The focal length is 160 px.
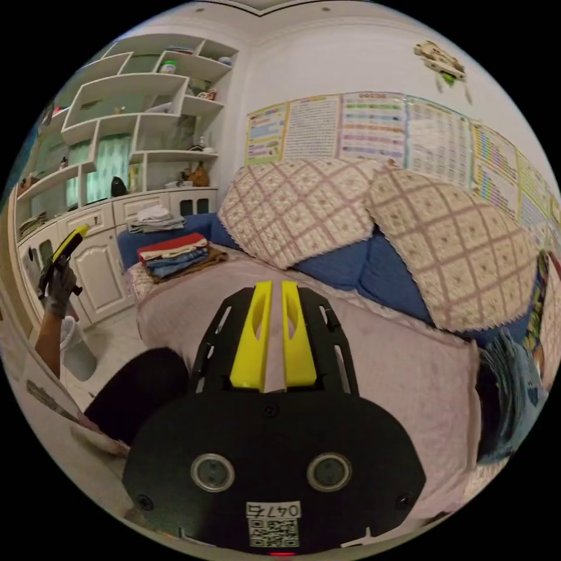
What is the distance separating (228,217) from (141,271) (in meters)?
0.791

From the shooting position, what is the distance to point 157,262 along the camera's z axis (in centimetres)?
80.5

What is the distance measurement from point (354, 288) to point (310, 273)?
11.01 inches

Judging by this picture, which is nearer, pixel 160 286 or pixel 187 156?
pixel 160 286

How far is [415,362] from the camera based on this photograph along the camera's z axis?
466 millimetres

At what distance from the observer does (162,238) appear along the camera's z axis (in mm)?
1091

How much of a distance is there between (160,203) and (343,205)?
178.7 cm

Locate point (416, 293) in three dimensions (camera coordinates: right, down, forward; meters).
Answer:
(0.635, 0.041, 0.631)

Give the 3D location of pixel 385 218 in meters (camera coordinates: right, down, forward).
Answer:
(0.540, -0.354, 0.730)

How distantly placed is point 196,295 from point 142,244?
30.94 inches

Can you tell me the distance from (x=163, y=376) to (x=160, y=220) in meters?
1.285

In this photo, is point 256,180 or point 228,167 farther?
point 228,167

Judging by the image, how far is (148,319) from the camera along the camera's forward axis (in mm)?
564

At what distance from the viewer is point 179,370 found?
0.355m

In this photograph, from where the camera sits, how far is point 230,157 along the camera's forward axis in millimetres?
1655

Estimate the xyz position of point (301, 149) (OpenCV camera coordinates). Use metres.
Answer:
(0.175, -1.301, 1.259)

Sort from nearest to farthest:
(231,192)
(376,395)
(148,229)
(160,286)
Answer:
(376,395) < (160,286) < (148,229) < (231,192)

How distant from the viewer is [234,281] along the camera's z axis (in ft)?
2.828

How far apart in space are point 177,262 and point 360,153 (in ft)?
5.307

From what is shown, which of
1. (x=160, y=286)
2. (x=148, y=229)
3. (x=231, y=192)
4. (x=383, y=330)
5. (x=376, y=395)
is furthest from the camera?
(x=231, y=192)

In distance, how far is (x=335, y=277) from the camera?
896mm

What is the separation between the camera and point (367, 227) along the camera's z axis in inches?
31.73
